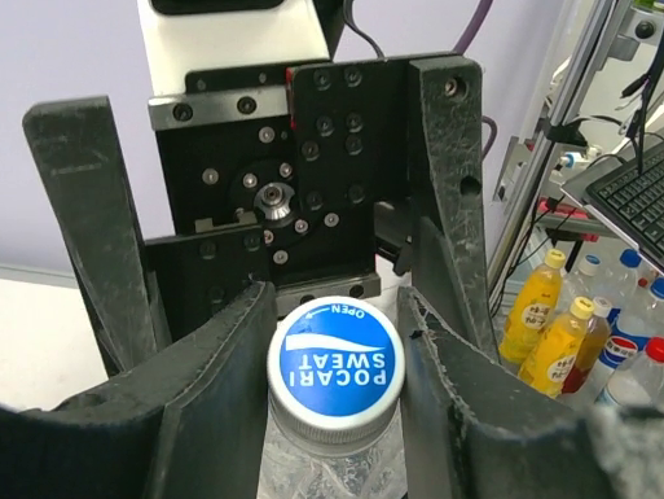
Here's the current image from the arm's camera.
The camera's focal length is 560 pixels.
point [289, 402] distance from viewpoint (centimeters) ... 11.3
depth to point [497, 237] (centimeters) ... 95.0
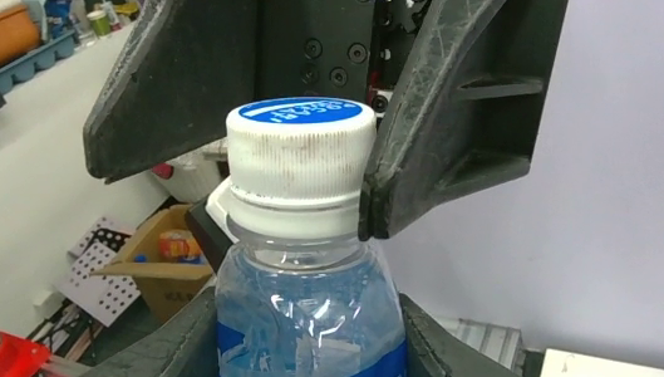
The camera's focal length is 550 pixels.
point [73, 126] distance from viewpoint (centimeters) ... 245.1
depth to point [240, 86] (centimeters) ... 17.8
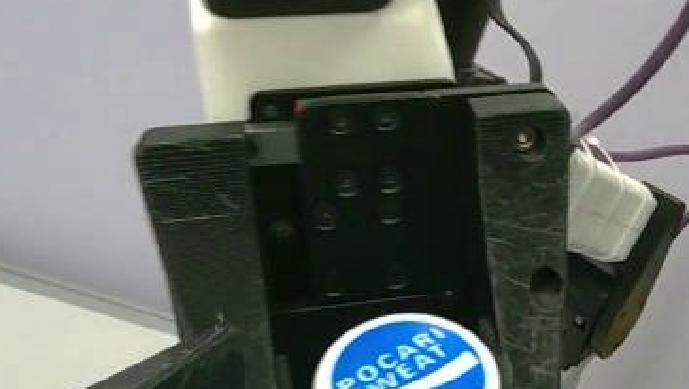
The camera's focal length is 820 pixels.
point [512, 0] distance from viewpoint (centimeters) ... 85.6
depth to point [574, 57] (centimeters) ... 85.6
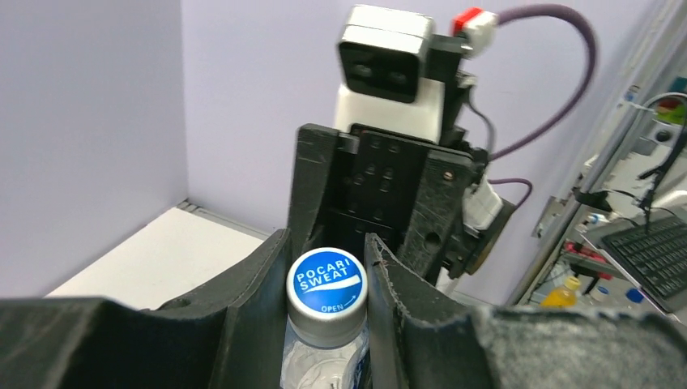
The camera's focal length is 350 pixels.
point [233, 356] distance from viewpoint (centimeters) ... 6.7
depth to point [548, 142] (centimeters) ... 80.6
